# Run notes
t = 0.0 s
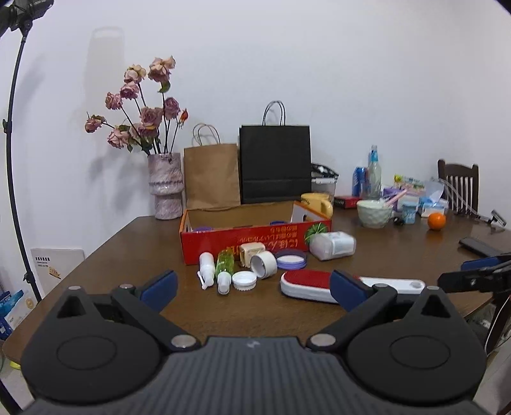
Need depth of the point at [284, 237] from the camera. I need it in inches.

19

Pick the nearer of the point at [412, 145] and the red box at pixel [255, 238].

red box at pixel [255, 238]

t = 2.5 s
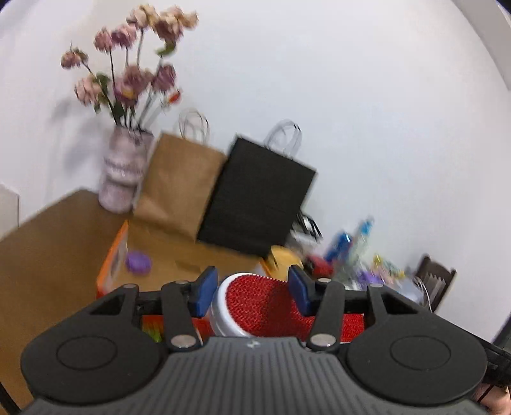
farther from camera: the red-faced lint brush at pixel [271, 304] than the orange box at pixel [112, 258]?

Nope

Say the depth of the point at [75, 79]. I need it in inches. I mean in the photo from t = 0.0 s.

29

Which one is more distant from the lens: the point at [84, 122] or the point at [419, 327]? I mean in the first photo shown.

point at [84, 122]

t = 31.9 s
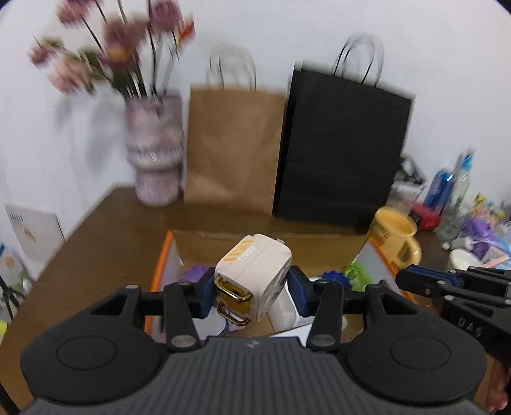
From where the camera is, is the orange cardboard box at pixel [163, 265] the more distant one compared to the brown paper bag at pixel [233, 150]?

Nope

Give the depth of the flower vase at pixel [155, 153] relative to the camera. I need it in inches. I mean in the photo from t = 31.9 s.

17

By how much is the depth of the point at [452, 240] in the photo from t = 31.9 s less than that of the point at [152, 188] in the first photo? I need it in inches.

12

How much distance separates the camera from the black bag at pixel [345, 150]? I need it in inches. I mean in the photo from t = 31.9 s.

17

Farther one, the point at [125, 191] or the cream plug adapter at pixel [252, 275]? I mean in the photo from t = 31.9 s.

point at [125, 191]

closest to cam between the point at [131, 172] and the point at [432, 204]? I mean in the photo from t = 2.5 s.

point at [131, 172]

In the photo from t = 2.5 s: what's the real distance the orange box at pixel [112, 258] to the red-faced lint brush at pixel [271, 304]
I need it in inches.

12

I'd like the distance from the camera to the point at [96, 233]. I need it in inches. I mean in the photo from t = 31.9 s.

16

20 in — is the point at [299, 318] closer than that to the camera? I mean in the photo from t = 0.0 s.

Yep

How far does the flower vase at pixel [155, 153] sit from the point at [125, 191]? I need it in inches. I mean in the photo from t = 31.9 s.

7

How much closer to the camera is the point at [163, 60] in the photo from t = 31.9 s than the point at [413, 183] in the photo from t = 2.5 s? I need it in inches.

17

